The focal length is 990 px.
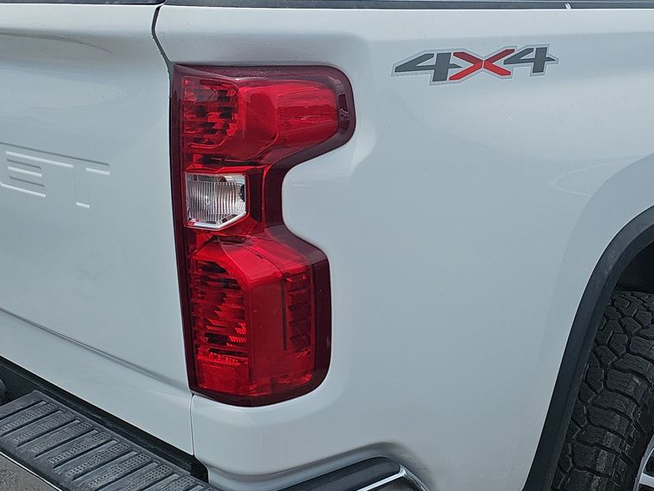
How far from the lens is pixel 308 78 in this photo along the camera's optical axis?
5.06ft

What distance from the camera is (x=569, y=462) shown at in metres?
2.10

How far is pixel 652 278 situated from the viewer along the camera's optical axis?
9.17ft

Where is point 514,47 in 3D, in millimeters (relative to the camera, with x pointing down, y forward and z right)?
(-363, 1785, 343)

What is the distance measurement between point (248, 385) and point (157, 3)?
0.61 m

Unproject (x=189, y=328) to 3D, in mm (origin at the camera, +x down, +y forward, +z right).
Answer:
(133, 1640, -218)

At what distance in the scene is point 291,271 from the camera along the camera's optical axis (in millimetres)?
1559

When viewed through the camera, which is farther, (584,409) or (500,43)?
(584,409)

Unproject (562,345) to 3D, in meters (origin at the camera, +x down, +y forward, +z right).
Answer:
(0.20, 1.95, 0.47)

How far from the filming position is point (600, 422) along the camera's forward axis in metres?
2.10

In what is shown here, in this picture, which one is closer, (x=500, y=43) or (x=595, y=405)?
(x=500, y=43)

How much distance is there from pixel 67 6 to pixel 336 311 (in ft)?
2.23

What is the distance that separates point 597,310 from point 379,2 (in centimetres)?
78

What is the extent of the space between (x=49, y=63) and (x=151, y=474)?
2.38 feet

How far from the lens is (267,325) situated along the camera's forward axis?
5.13 ft

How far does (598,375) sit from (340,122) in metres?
0.96

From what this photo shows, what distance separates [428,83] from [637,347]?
0.89 meters

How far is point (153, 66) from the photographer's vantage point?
1.59m

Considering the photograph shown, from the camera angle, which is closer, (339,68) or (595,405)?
(339,68)

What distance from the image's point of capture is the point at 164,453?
69.6 inches

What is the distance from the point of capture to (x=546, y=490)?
2.02 m
